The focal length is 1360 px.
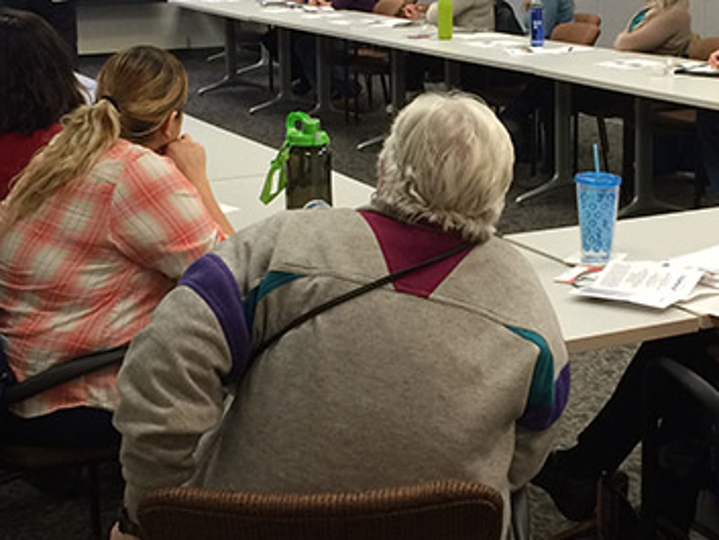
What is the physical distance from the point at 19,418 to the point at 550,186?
438 centimetres

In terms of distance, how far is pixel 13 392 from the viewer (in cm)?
260

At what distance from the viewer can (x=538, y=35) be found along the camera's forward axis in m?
7.22

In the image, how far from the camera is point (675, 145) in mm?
6496

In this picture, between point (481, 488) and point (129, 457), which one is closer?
point (481, 488)

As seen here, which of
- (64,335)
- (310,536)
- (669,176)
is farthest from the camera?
(669,176)

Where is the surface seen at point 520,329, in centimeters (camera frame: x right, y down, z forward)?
(21, 8, 177)

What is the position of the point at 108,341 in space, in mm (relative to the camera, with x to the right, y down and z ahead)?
(-476, 135, 2692)

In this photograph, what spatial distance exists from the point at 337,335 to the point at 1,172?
1.45 m

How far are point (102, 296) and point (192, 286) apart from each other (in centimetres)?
93

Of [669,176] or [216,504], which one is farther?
[669,176]

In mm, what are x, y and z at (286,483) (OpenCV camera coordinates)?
(-90, 270, 1760)

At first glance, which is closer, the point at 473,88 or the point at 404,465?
the point at 404,465

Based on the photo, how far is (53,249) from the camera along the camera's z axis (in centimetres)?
262

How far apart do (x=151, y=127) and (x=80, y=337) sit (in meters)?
0.49

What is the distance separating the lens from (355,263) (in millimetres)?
1745

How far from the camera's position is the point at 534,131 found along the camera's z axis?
24.5 ft

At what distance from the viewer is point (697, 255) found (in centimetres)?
291

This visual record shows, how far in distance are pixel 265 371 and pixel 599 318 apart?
95cm

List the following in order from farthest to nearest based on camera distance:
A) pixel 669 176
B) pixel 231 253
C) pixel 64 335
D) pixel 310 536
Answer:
pixel 669 176, pixel 64 335, pixel 231 253, pixel 310 536

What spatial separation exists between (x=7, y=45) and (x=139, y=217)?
62 centimetres

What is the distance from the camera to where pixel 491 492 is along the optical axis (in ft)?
5.02

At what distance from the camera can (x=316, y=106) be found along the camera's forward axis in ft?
31.8
